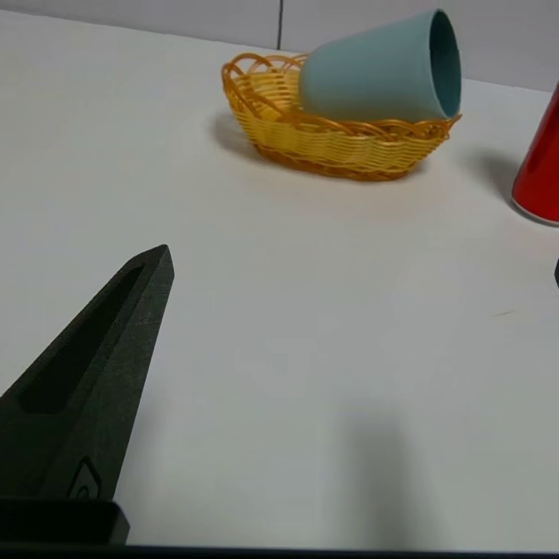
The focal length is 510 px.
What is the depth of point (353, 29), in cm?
57.9
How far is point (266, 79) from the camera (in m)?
0.403
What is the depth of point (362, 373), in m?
0.240
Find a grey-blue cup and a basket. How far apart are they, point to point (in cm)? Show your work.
Grey-blue cup: at (382, 74), depth: about 33.5 cm
Basket: at (375, 150), depth: about 34.5 cm
Difference across the image: about 4.8 cm
Depth difference = 34.5 - 33.5 = 1.0 cm
Distance = sqrt(difference across the image^2 + depth difference^2) = sqrt(4.8^2 + 1.0^2) = 4.9 cm
